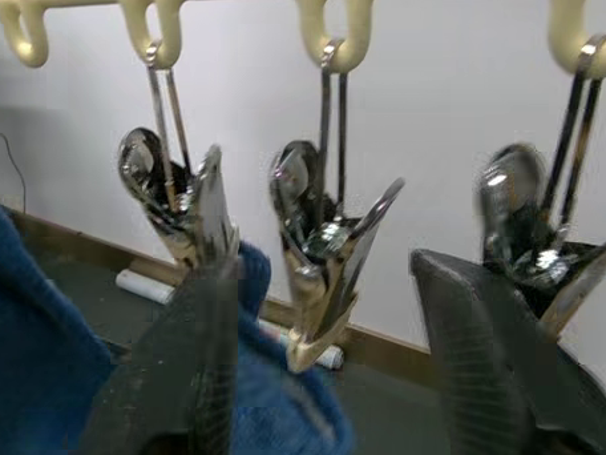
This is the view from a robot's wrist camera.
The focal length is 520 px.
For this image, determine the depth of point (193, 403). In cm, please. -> Approx. 6.3 centimeters
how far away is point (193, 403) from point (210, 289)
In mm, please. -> Approx. 24 millimeters
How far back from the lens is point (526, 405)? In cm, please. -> Approx. 6.4 centimeters
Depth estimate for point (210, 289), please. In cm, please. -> Approx. 8.4 centimeters
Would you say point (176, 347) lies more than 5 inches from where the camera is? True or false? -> False
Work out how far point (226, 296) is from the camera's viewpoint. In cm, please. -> Approx. 8.5 centimeters
